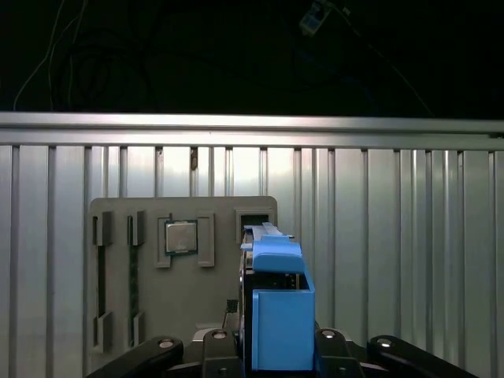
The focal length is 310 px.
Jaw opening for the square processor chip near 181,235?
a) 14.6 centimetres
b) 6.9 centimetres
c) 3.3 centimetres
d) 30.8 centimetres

c) 3.3 centimetres

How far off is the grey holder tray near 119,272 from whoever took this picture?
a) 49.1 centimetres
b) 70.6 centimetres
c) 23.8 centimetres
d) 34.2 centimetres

d) 34.2 centimetres

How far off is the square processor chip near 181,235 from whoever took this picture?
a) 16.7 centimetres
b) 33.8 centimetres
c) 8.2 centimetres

b) 33.8 centimetres

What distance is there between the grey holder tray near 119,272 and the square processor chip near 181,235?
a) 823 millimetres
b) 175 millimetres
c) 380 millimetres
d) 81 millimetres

d) 81 millimetres

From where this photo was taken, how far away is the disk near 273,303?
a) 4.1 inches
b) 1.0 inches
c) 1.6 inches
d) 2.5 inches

a) 4.1 inches

